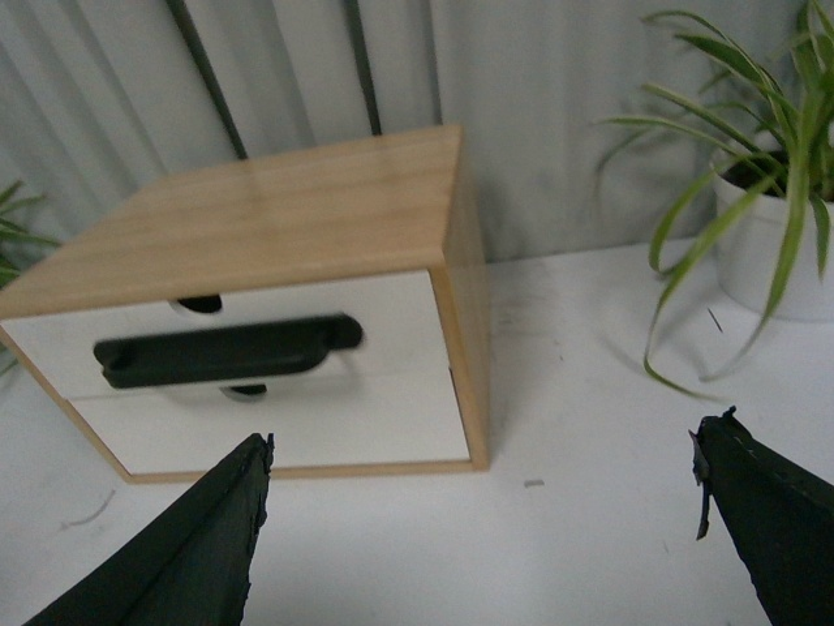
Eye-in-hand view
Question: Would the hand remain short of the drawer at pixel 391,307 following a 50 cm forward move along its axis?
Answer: No

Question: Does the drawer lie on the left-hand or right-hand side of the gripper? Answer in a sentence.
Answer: Relative to my fingers, the drawer is on my left.

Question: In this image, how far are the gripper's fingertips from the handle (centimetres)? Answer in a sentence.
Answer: The handle is located 26.0 cm from the end effector's fingertips.

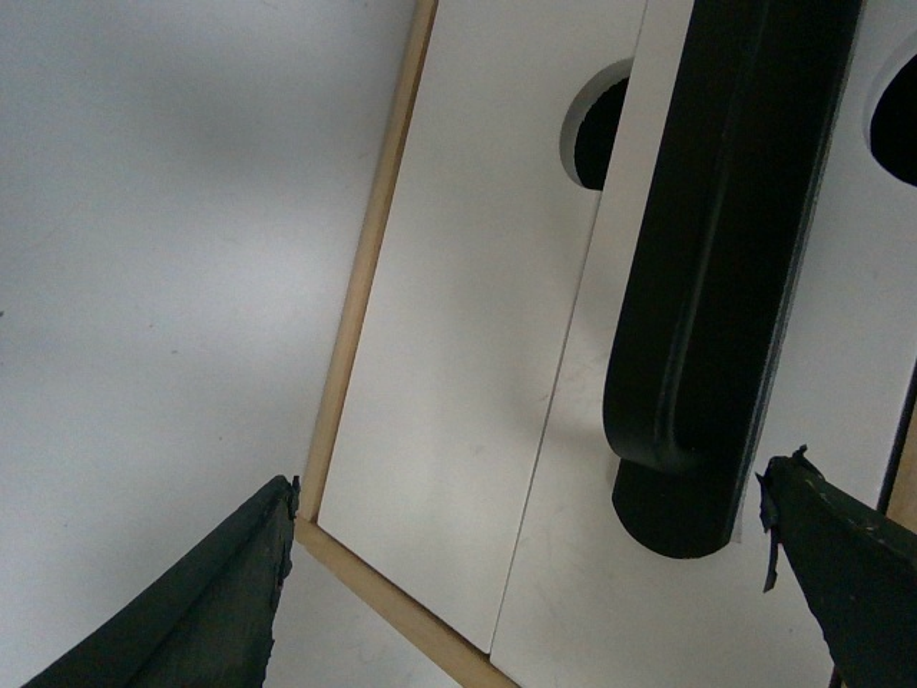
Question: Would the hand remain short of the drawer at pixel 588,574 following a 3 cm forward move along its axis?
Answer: No

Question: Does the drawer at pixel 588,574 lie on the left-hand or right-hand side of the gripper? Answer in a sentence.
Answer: Relative to my fingers, the drawer at pixel 588,574 is on my right.

